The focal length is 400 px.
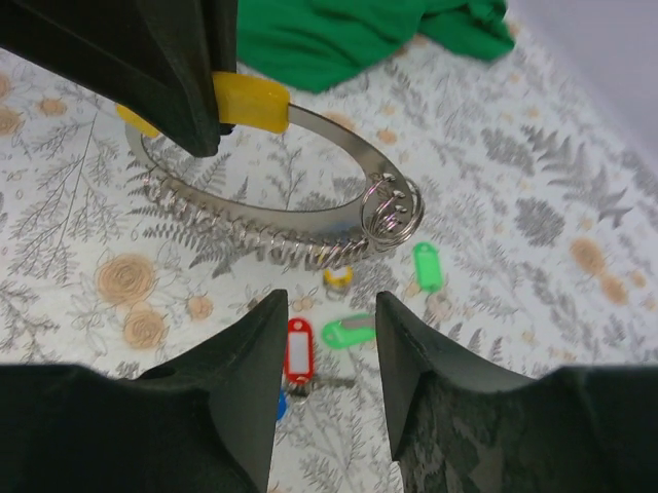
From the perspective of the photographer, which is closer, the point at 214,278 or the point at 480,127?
the point at 214,278

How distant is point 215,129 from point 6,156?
0.286 meters

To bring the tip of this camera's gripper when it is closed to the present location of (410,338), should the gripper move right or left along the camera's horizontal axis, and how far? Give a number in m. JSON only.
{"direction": "right", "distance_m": 0.020}

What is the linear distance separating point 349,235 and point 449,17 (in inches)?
18.21

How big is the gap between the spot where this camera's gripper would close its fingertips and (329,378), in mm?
161

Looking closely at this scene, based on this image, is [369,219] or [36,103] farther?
[36,103]

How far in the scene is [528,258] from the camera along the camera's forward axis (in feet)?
1.264

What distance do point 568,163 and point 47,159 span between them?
1.703 ft

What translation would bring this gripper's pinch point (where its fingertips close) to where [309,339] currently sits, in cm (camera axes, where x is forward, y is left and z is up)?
(15.1, 1.6, -4.7)

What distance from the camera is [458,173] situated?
41.3 cm

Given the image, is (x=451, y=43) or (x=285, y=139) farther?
(x=451, y=43)

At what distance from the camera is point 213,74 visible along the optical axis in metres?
0.111

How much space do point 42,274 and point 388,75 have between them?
15.13 inches

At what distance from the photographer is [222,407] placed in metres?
0.064

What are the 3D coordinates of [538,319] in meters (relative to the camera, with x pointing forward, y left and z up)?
(0.358, -0.184, -0.062)

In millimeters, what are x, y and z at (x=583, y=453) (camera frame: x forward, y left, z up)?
(31, -20, -16)

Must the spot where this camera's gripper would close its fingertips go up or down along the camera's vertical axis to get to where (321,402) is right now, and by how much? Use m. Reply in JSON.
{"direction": "down", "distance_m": 0.089}

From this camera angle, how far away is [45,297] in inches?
10.75

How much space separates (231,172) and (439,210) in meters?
0.196

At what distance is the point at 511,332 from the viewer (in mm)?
346

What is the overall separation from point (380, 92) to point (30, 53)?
14.98 inches

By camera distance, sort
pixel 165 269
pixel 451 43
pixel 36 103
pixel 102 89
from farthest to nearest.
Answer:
pixel 451 43
pixel 36 103
pixel 165 269
pixel 102 89

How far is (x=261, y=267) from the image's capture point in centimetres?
31.9

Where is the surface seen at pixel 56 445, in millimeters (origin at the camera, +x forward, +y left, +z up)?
(32, 22, -16)

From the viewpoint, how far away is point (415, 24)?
0.446 meters

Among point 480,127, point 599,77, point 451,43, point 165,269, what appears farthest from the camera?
point 599,77

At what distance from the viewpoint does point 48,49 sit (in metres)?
0.104
